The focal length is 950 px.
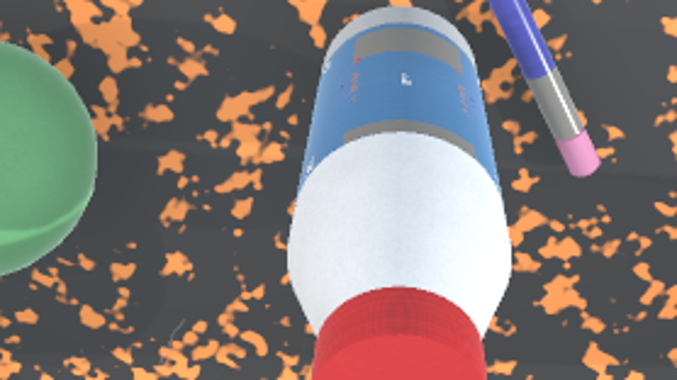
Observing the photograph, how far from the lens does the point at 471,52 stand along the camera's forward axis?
0.897 ft

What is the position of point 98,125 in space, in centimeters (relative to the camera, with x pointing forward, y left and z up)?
(29.5, 7.4, 2.0)

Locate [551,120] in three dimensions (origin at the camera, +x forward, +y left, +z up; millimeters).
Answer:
(276, -62, 20)

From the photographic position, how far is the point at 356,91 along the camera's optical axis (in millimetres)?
222

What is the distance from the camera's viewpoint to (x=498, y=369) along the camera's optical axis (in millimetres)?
332

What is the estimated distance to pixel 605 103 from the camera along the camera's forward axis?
0.28 metres

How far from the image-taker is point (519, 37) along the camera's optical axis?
263mm

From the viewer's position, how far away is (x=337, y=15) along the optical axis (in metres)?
0.27

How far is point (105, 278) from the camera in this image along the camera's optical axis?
32.3 centimetres

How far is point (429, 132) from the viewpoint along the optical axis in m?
0.20
